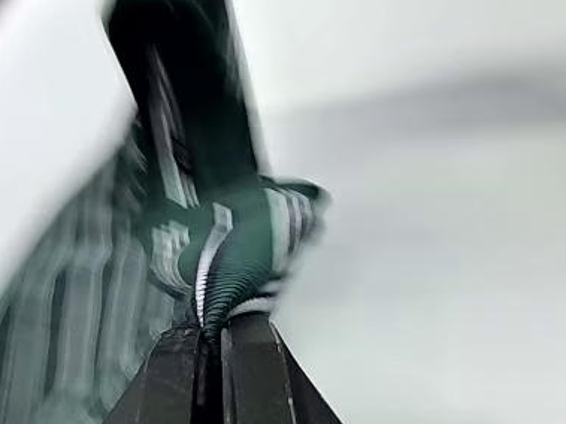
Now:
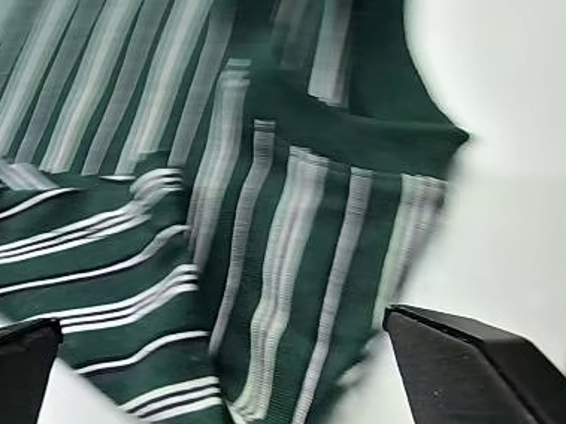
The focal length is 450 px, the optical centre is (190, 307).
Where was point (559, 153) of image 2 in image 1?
out of view
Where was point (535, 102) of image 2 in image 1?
out of view
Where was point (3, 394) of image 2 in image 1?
on the gripper
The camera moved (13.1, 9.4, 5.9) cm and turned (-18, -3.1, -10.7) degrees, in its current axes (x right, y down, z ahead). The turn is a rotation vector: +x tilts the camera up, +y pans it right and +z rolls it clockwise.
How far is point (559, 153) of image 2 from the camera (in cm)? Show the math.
Match in image 1: out of view, so can't triangulate
Depth ≈ 15.6 cm
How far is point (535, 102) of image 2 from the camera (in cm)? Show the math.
Match in image 1: out of view, so can't triangulate
Depth ≈ 16.3 cm
